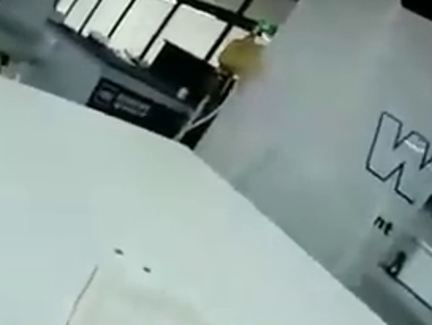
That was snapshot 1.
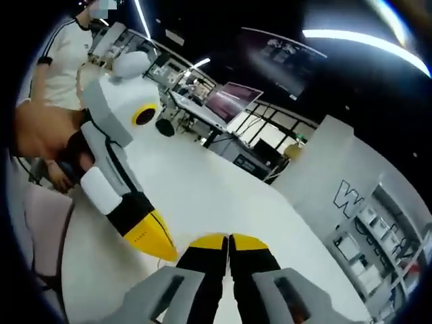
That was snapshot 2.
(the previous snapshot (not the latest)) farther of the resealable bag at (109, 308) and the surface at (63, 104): the surface at (63, 104)
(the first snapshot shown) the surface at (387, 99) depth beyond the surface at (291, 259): 1.68 m
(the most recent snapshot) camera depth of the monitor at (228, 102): 0.68 m
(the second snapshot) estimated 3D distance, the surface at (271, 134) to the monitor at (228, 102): 3.85 m
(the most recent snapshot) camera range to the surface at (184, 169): 0.38 m
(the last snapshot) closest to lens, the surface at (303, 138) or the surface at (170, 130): the surface at (170, 130)
